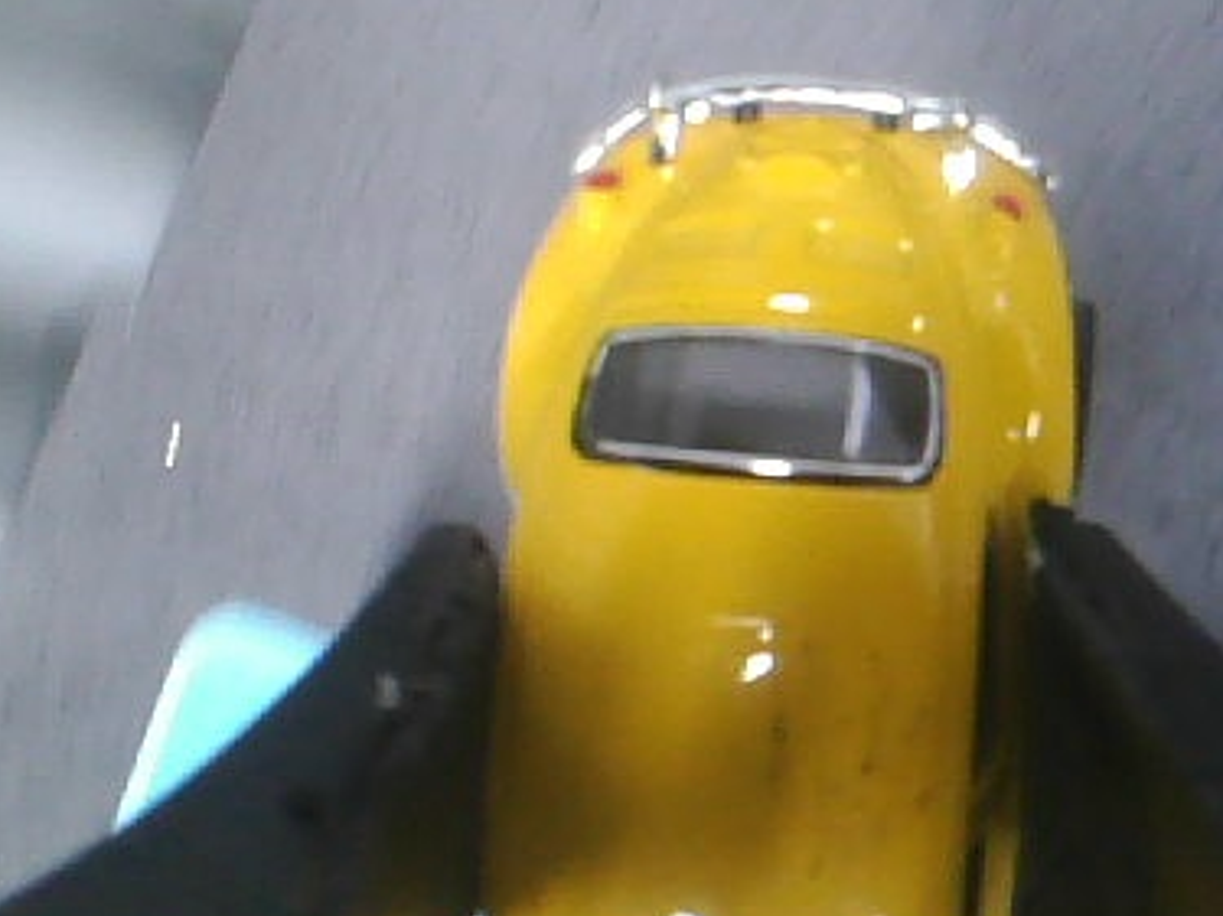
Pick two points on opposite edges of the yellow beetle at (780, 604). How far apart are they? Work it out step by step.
True size ≈ 3.4 cm
Edges: (506, 594), (1018, 614)
Size in the image = √((1018 - 506)² + (614 - 594)²) = 512 px
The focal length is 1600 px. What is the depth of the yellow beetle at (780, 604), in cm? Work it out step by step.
Distance from the camera = focal length × true size / size in the image = 1600 × 3.4 / 512 = 10.6 cm
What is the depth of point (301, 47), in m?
0.462
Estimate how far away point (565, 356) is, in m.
0.113
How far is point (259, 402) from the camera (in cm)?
43.6
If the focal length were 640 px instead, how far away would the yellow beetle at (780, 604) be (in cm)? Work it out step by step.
Distance from the camera = focal length × true size / size in the image = 640 × 3.4 / 512 = 4.2 cm
